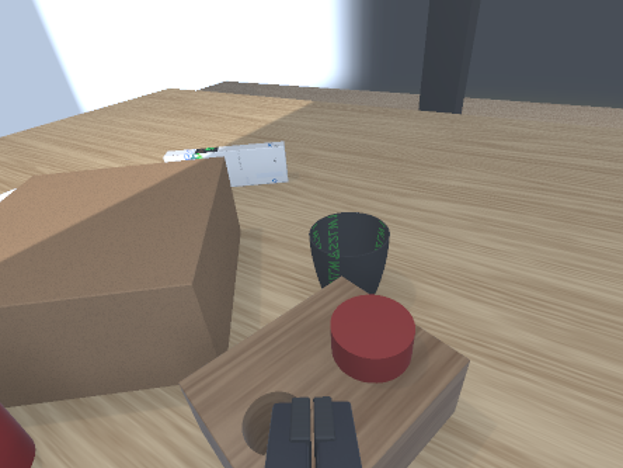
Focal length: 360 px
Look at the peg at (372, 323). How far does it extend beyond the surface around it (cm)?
2.1
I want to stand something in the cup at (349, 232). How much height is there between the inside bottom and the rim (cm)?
5.9
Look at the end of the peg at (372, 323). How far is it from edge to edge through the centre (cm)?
4.6
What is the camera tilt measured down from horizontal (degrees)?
34
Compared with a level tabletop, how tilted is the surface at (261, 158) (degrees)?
90
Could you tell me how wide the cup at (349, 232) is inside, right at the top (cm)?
6.3
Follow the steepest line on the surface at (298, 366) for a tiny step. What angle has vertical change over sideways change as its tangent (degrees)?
0
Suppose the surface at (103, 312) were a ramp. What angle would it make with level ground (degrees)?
90
